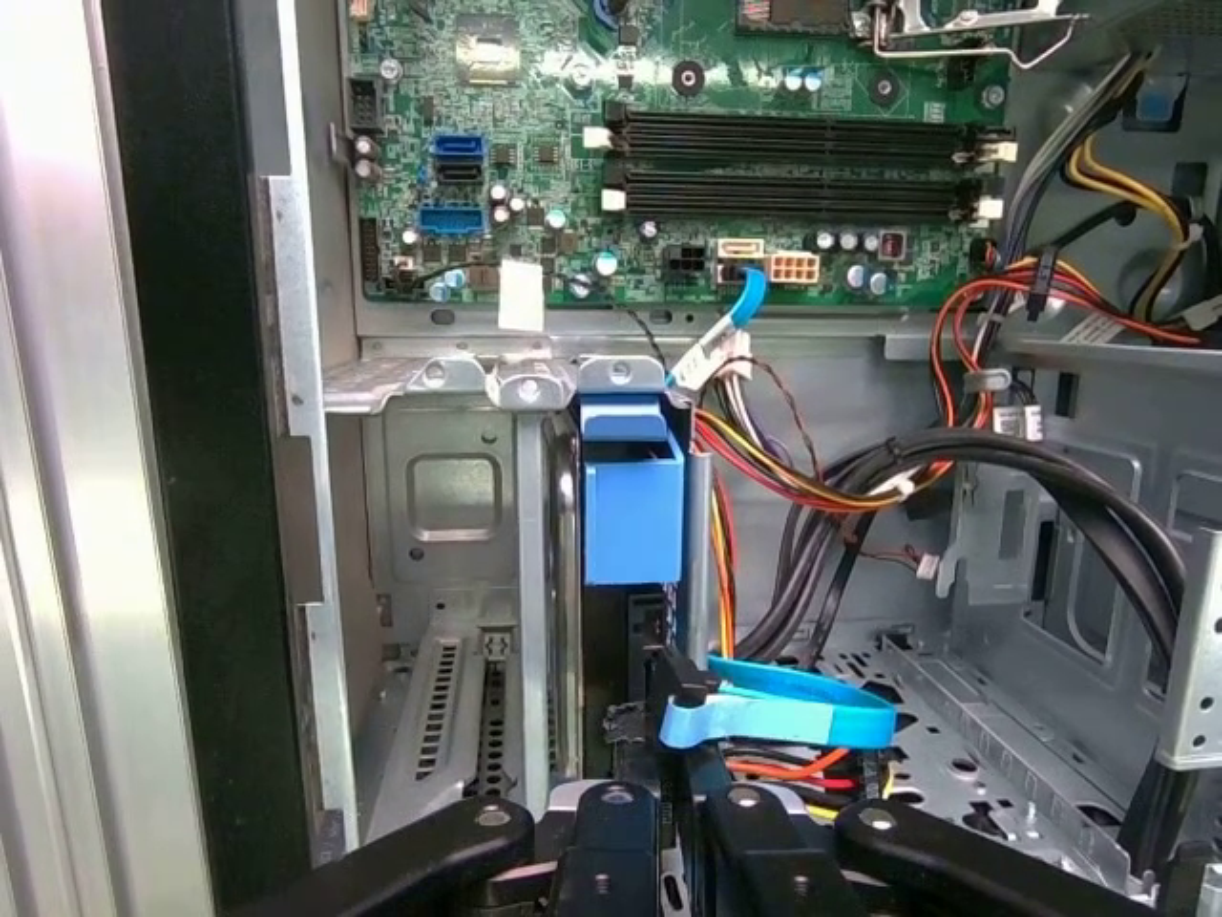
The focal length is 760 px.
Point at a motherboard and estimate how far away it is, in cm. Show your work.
Location: (646, 151)
Opposite edges: (352, 154), (1011, 154)
Size in the image = 1011 - 352 = 659 px
True size ≈ 24.6 cm
Distance from the camera = focal length · true size / size in the image = 760 · 24.6 / 659 = 28.4 cm
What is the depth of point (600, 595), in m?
0.170
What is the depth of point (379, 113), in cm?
26.8
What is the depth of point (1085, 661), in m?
0.263
